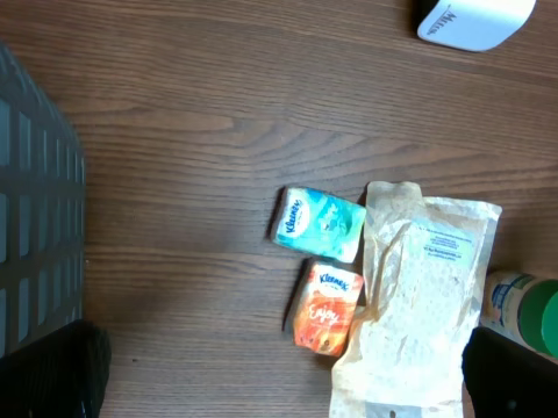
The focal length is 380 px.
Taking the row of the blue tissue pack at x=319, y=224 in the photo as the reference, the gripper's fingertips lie below it.
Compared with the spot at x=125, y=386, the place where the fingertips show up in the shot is higher.
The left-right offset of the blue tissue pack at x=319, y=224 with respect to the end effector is 3.1 centimeters right.
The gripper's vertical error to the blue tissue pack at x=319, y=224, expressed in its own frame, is 8.3 centimeters down.
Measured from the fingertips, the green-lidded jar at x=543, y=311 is 31.1 centimeters away.
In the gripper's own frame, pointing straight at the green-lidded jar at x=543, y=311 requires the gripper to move down.
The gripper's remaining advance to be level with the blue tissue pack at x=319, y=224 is 21.8 centimeters.
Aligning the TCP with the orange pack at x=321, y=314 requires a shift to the right.
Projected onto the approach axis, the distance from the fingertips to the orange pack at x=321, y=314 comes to 18.7 centimeters.
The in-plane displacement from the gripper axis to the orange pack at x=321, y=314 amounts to 3.3 centimeters right and 15.6 centimeters down.
